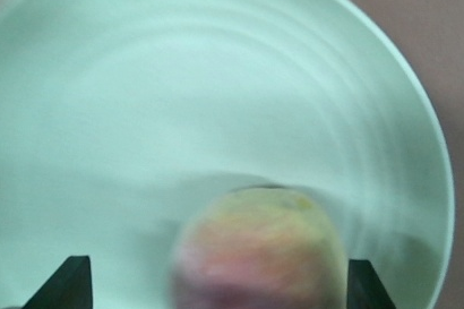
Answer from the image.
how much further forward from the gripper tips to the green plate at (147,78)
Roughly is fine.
Approx. 38mm.
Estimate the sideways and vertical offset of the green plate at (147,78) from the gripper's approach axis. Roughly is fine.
It's 35mm left and 69mm up in the gripper's frame.
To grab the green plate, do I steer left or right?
Left, no doubt.
